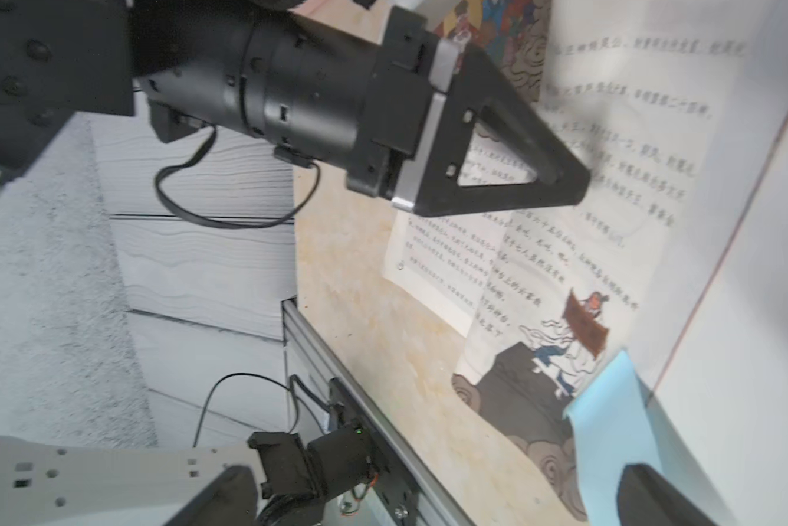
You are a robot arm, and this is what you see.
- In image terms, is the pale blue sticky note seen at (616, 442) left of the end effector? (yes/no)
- no
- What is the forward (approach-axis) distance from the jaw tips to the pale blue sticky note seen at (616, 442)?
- roughly 7.0 cm
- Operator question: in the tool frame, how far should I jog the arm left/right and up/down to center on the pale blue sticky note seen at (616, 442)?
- right 8.7 cm, down 8.2 cm
